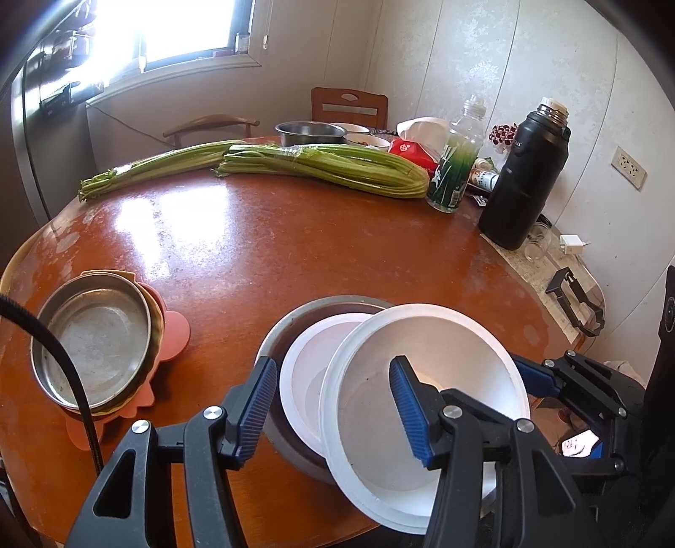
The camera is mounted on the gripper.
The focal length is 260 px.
Tell me which of the spot at (439, 112) and the spot at (356, 245) is more distant from the lens.
Answer:
the spot at (439, 112)
quick q: the spot at (316, 90) under 23 inches from the cam? True or false?
Answer:
false
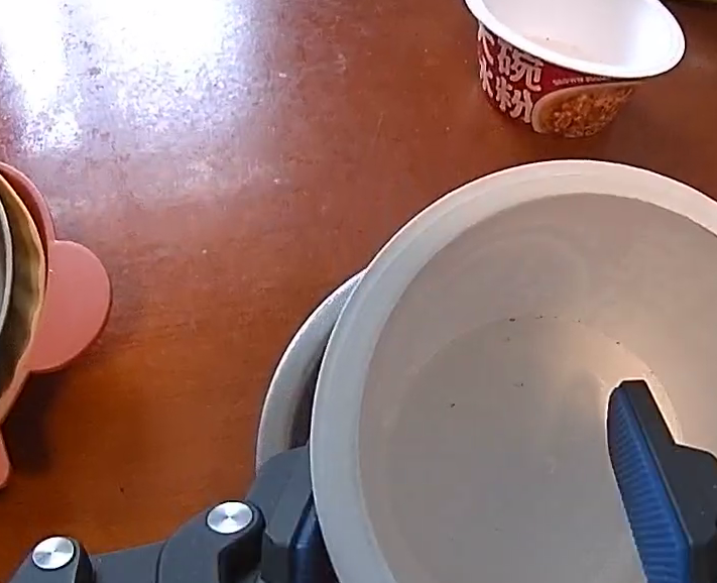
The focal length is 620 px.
Tell me which of the spot at (618, 81) and the spot at (608, 200) is more distant from the lens.
Answer:
the spot at (618, 81)
quick q: the spot at (461, 139) under 20 inches from the cam? True or false?
Answer:
true
